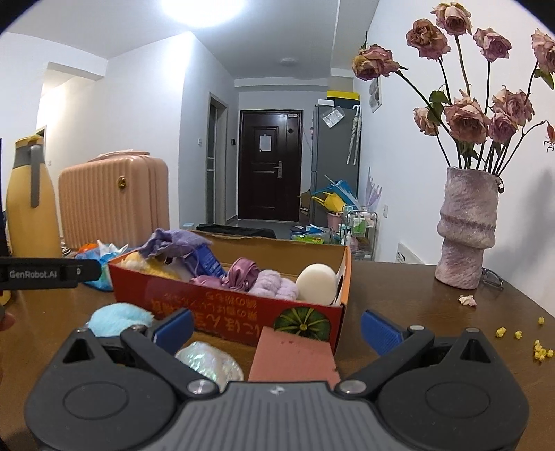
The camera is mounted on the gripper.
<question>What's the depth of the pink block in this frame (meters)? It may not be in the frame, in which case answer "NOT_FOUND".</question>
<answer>about 0.20 m</answer>
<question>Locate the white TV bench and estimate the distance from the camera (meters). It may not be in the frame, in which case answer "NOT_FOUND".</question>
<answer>NOT_FOUND</answer>
